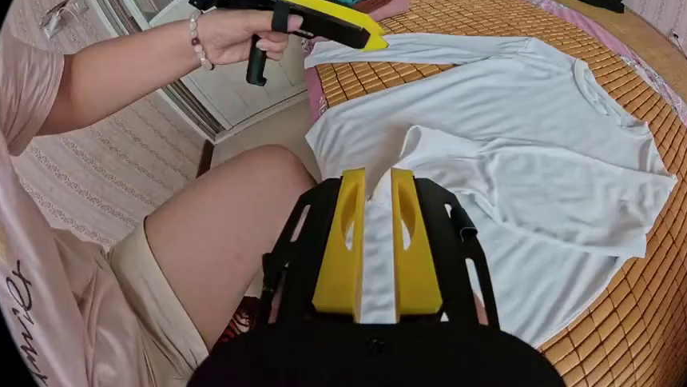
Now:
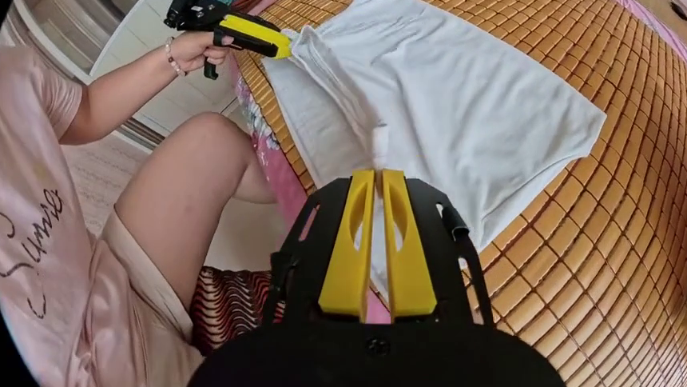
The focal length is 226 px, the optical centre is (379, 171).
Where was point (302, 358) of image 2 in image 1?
on the gripper
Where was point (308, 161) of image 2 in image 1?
hidden
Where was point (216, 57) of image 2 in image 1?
moved
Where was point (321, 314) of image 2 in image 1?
on the gripper
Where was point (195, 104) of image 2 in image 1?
[247, 93]
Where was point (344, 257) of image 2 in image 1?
moved
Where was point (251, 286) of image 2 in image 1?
hidden
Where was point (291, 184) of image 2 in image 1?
hidden
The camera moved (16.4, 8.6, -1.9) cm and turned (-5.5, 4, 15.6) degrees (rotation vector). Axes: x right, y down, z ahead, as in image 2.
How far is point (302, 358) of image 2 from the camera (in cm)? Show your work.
Match in image 1: it moves with the camera, so can't triangulate
Estimated depth ≈ 4.0 cm
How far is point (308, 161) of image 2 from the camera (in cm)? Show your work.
Match in image 1: hidden, so can't triangulate
Estimated depth ≈ 28.8 cm
